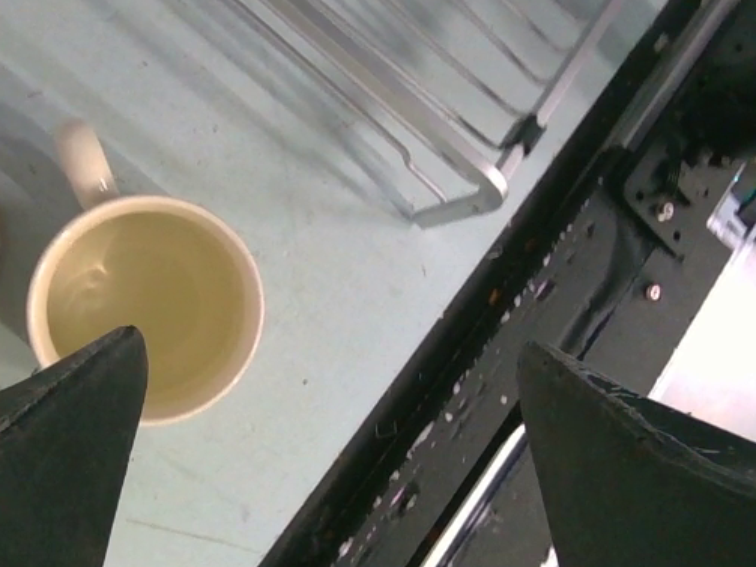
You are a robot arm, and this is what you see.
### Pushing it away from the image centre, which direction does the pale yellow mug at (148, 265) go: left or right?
left

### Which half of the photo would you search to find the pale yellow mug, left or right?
left

